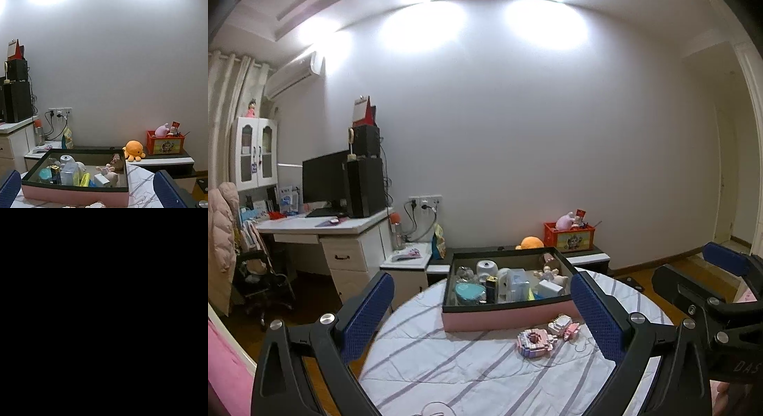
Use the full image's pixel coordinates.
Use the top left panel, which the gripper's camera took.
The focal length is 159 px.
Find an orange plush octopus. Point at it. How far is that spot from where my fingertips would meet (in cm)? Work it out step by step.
Where the fingertips would meet: pixel (87, 170), depth ≈ 12.9 cm
Orange plush octopus: pixel (134, 149), depth ≈ 121.5 cm
Forward = object depth - fingertip depth = 121.5 - 12.9 = 108.6 cm
Right of the fingertips ≈ 38.3 cm
Down from the fingertips ≈ 14.6 cm
Distance = √(forward² + right² + down²) = √(108.6² + 38.3² + 14.6²) = 116.1 cm
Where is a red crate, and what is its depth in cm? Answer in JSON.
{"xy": [165, 144], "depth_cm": 123.5}
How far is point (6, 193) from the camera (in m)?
0.086
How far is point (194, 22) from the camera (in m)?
1.077
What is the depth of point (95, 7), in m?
1.255
